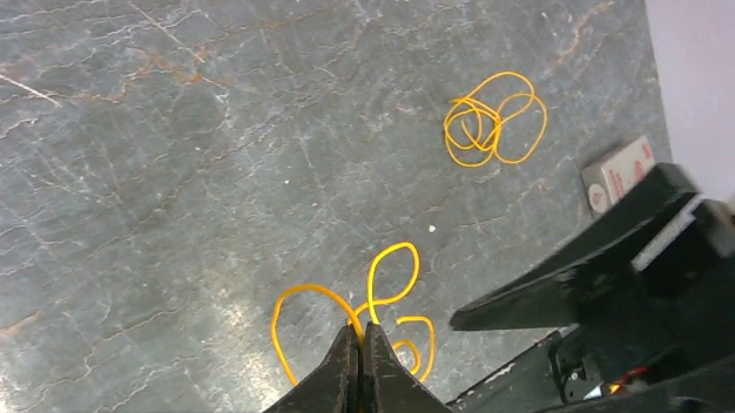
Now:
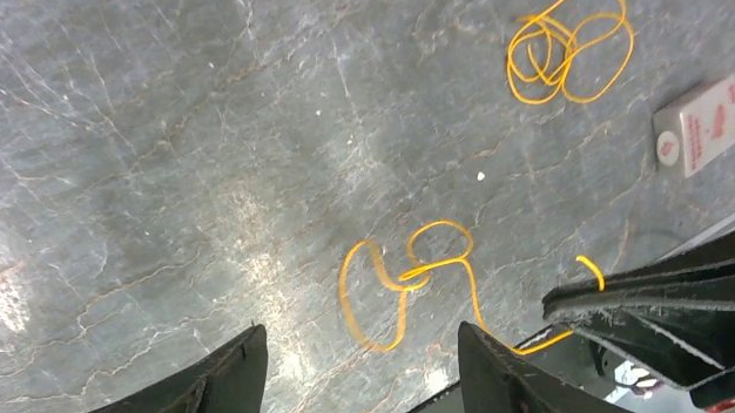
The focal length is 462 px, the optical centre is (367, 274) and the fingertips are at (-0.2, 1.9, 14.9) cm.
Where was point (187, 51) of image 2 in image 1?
[178, 138]
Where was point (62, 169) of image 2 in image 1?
[77, 234]
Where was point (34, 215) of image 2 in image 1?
[52, 272]
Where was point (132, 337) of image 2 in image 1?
[130, 375]
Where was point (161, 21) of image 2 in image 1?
[158, 118]
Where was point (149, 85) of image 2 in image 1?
[148, 165]
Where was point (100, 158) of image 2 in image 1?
[107, 225]
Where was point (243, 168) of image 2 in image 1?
[225, 228]
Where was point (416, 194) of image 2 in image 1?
[375, 245]
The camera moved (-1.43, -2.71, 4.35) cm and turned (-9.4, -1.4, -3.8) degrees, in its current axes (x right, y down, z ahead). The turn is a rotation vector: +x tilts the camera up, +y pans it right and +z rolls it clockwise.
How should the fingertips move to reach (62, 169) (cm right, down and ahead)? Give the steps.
Match in image 1: (77, 234)
Lens distortion: small
With the camera's turn undone = (77, 234) rotated by (9.4, 1.4, 3.8) degrees = (90, 138)
Disparity in y = 138 - 169 = -31 px
Pixels from centre = 138 - 274 = -136 px
Depth = (focal length * move down - pixels from centre * move ahead) / disparity = (462 * (-2.71) - (-136) * 4.35) / (-31) = (-1252.02 - (-591.6)) / (-31) = -660.42 / (-31) = 21.3 cm
Right of the camera ~ -14.3 cm
Down from the camera ~ -4.9 cm
Offset = (right, down, depth) - fingertips = (-14.3, -4.9, 21.3) - (-0.2, 1.9, 14.9) = (-14.1, -6.8, 6.4) cm
Would closing now pinch that exact spot? no
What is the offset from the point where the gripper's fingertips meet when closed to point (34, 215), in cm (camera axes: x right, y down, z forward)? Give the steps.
Match in image 1: (52, 272)
Lens distortion: small
With the camera's turn undone = (52, 272) rotated by (9.4, 1.4, 3.8) degrees = (66, 175)
Disparity in y = 175 - 215 = -40 px
Pixels from centre = 175 - 274 = -99 px
Depth = (focal length * move down - pixels from centre * move ahead) / disparity = (462 * (-2.71) - (-99) * 4.35) / (-40) = (-1252.02 - (-430.65)) / (-40) = -821.37 / (-40) = 20.5 cm
Right of the camera ~ -15.0 cm
Down from the camera ~ -2.7 cm
Offset = (right, down, depth) - fingertips = (-15.0, -2.7, 20.5) - (-0.2, 1.9, 14.9) = (-14.8, -4.6, 5.6) cm
Would closing now pinch that exact spot? no
